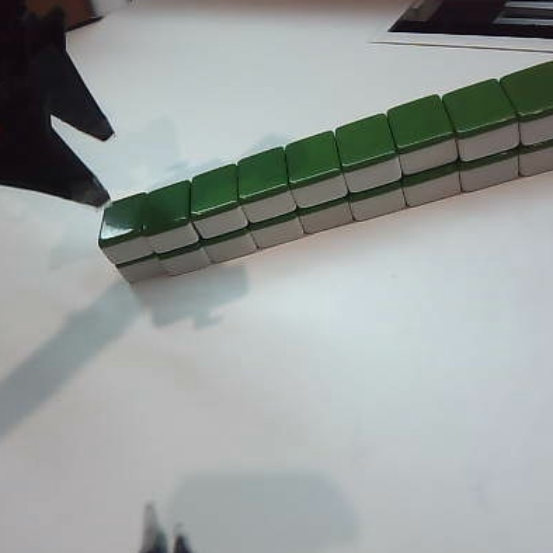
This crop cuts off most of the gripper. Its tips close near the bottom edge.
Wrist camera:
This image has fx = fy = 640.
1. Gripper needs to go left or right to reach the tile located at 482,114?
For the tile located at 482,114, it's right.
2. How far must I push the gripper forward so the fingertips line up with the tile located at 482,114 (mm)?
Roughly 303mm ahead of the tips.
